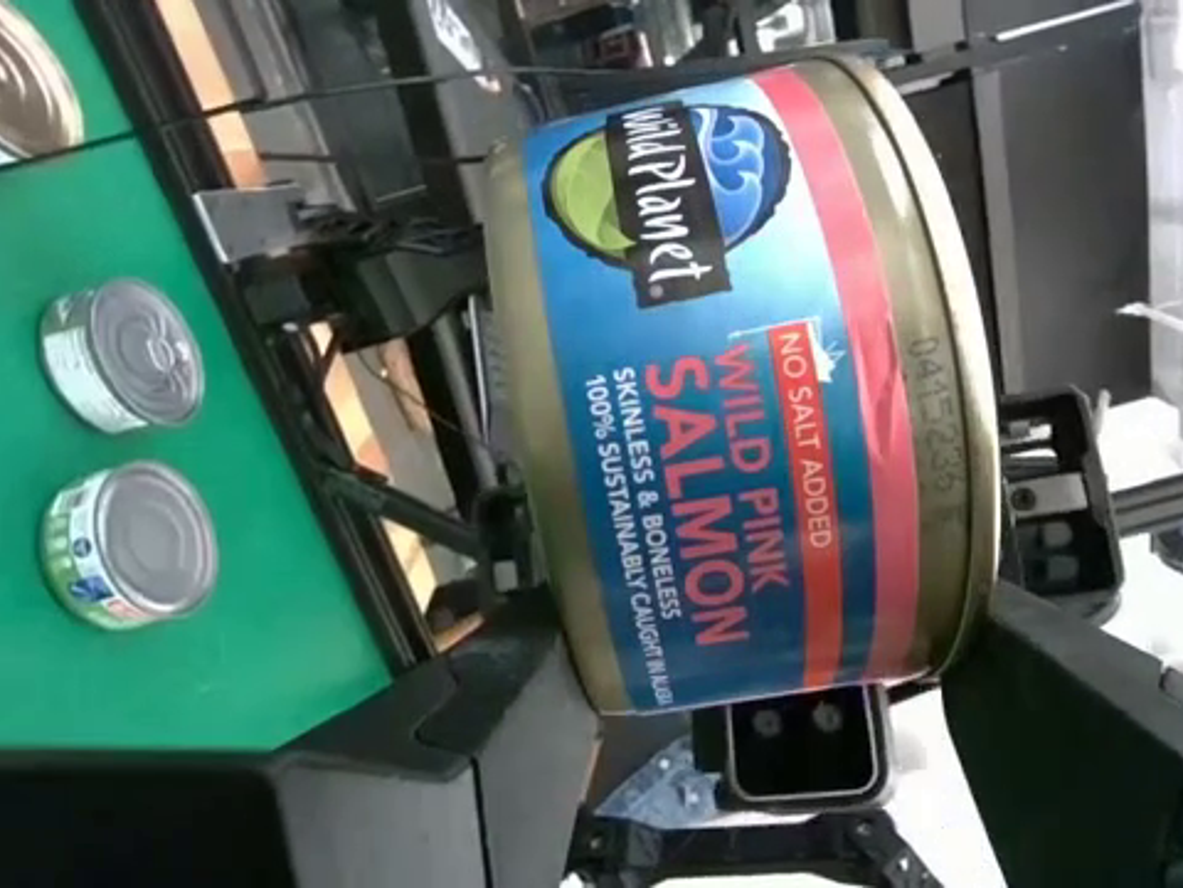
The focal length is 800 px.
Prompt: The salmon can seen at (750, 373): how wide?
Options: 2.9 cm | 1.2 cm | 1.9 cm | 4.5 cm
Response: 4.5 cm

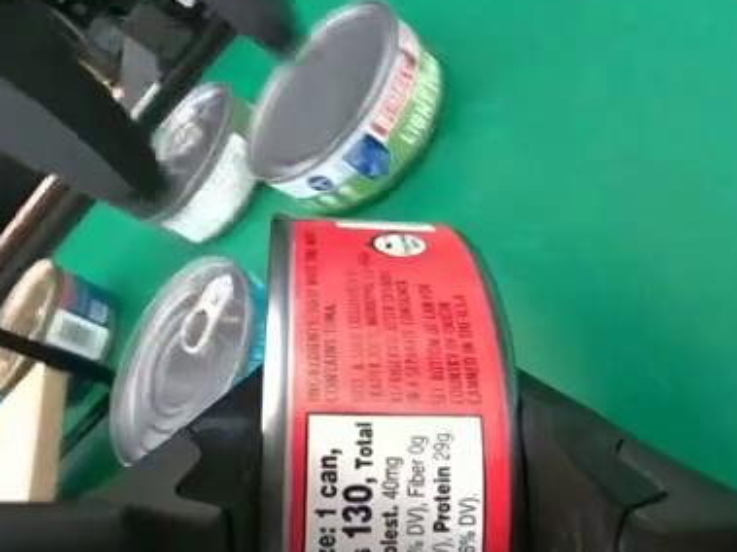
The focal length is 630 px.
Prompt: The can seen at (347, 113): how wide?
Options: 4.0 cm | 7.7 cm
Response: 7.7 cm

